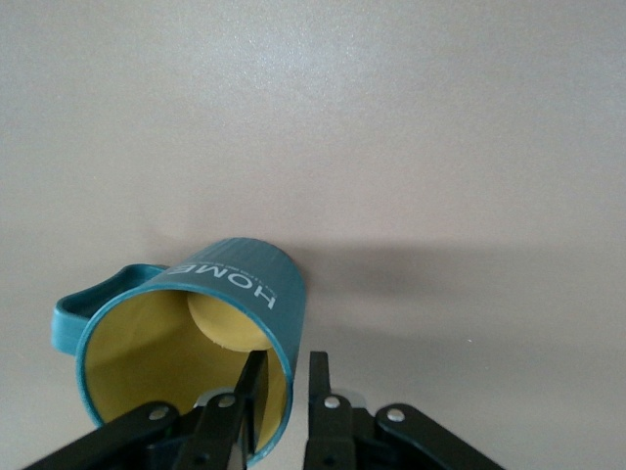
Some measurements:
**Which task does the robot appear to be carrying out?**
Grasping a mug by its rim

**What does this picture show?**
A blue mug with a yellow interior lies on its side on a plain pale surface, with one black gripper finger reaching into its opening and the other just outside it.

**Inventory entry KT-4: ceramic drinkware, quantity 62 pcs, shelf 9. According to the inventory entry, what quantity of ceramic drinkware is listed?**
62 pcs

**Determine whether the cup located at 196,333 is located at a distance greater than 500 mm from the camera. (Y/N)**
N.

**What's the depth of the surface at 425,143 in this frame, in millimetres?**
207 mm.

